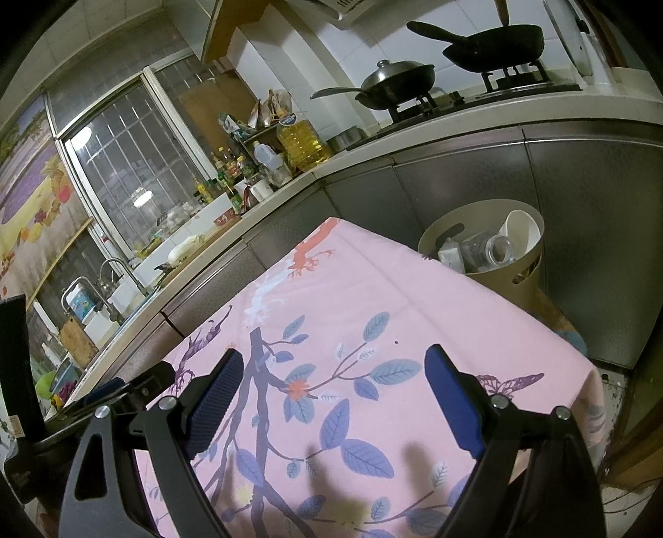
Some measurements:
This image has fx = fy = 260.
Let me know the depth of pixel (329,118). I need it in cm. 113.6 centimetres.
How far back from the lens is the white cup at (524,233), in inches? 11.5 inches.
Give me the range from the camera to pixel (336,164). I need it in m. 0.770 metres.
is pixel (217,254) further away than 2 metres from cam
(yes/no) No.
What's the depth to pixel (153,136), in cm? 109.0 centimetres.
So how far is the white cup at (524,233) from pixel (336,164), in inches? 25.0 inches.
